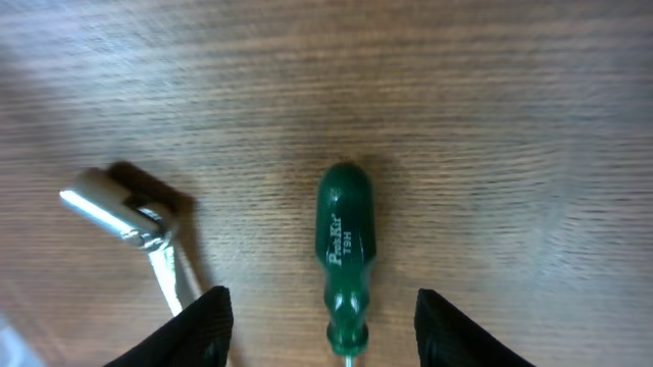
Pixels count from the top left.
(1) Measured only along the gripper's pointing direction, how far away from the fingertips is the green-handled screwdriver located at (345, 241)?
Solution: 0.7cm.
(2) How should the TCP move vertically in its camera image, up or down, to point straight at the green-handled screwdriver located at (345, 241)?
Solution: Up.
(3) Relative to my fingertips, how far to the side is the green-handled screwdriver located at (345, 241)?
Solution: Right: 0.6cm.
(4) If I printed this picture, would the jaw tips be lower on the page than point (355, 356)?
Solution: No.
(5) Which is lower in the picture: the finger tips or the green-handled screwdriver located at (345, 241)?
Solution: The finger tips.
